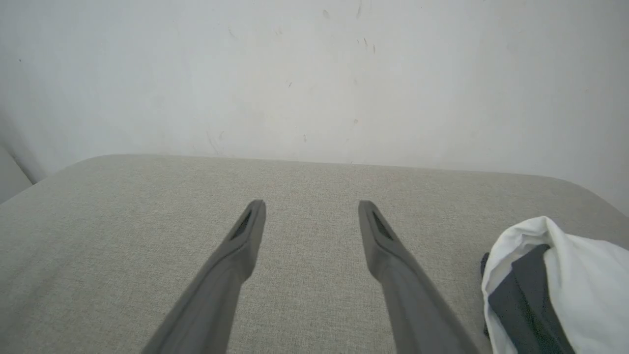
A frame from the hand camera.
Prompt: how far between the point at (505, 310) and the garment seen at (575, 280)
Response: Roughly 5.2 centimeters

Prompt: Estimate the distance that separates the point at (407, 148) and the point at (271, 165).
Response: Roughly 34.3 centimeters

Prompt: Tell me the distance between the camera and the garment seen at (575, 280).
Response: Roughly 16.3 centimeters

